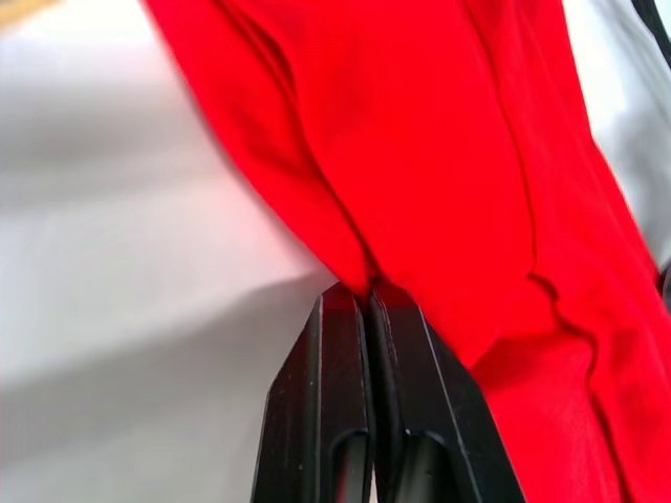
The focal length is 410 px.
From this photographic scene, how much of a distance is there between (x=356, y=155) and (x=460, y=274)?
0.043 metres

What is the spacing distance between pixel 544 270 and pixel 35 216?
0.146 meters

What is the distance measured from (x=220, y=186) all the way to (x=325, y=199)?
24mm

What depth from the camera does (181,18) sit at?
8.8 centimetres

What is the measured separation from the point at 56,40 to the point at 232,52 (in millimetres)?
34

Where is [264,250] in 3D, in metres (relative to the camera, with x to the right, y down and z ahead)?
(-0.016, 0.000, 0.094)

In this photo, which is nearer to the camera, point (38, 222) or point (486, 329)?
point (38, 222)

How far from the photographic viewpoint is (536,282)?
0.463ft

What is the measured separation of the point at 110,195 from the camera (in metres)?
0.082

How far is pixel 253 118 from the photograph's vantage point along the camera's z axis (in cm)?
9.2

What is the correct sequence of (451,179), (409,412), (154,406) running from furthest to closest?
1. (451,179)
2. (154,406)
3. (409,412)

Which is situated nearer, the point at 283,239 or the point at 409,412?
the point at 409,412

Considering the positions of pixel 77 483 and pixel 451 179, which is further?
pixel 451 179

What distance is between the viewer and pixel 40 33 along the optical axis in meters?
0.080

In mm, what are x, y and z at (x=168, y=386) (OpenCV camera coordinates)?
(-34, 27, 82)

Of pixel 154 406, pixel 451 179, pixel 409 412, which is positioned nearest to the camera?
pixel 409 412

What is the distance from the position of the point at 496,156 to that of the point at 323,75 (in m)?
0.069

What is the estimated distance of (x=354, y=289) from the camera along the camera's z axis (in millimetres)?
90

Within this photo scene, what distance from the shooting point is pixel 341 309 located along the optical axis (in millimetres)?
77

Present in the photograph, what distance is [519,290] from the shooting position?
0.437ft

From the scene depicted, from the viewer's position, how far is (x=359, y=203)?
0.096 metres

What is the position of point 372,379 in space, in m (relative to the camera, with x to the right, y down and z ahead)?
(0.006, 0.021, 0.068)
